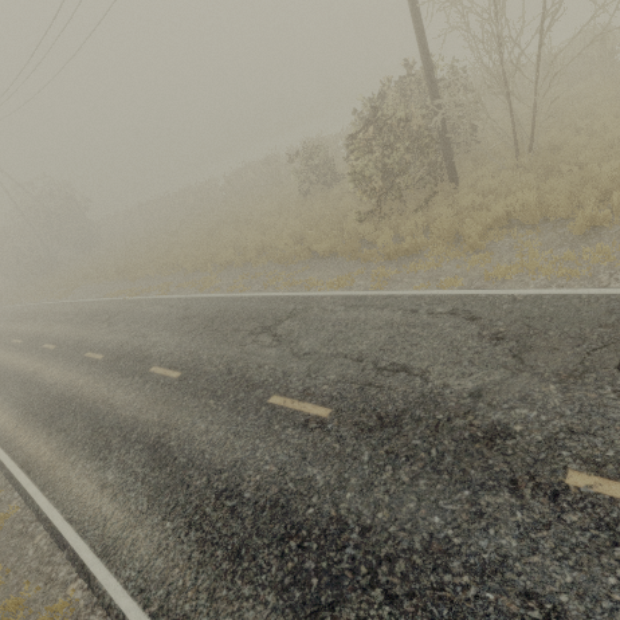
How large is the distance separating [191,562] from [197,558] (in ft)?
0.33

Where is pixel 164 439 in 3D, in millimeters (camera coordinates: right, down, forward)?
(-2804, 2530, 8288)

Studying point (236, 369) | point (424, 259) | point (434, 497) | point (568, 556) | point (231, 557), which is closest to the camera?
point (568, 556)

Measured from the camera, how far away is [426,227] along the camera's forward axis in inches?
491

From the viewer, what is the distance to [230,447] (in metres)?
7.15

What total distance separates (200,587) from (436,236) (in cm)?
953

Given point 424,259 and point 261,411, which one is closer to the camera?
point 261,411

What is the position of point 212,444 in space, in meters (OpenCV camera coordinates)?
(-1.69, 2.38, 7.44)

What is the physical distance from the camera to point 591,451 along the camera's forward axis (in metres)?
4.32

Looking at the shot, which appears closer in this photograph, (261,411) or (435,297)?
(261,411)

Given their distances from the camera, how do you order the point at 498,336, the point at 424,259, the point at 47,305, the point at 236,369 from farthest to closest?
1. the point at 47,305
2. the point at 424,259
3. the point at 236,369
4. the point at 498,336

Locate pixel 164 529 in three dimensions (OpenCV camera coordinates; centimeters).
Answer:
(-217, 329, 627)

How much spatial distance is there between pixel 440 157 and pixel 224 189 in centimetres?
1952

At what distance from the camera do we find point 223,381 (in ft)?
30.0

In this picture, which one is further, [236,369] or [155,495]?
[236,369]

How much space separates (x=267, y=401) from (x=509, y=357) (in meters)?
4.18

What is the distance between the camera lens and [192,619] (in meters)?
4.83

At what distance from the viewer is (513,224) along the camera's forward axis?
1015cm

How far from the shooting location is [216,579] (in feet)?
16.8

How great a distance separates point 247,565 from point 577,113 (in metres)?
16.2

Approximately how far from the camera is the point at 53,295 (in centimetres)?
2968

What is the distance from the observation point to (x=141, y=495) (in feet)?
23.5

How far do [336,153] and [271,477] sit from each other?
2273 centimetres
